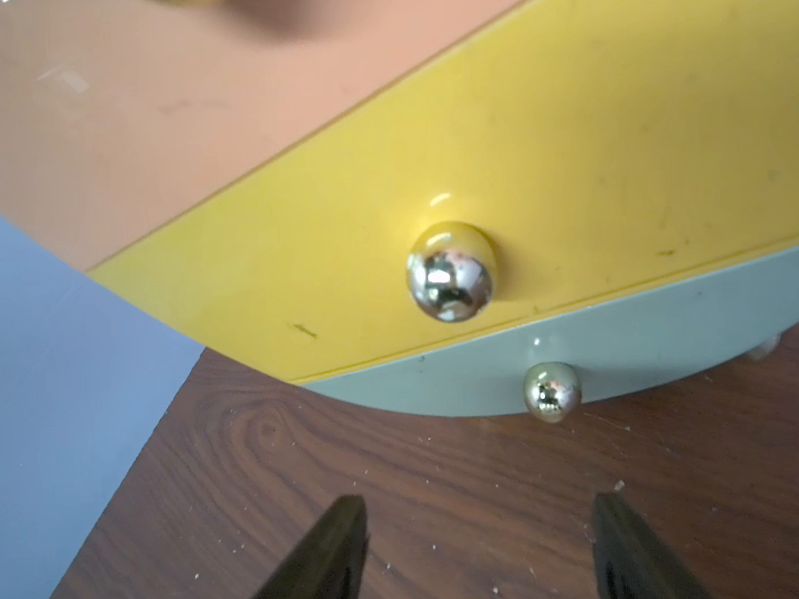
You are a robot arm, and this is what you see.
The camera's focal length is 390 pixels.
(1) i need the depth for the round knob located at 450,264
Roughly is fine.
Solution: I'd estimate 3in.
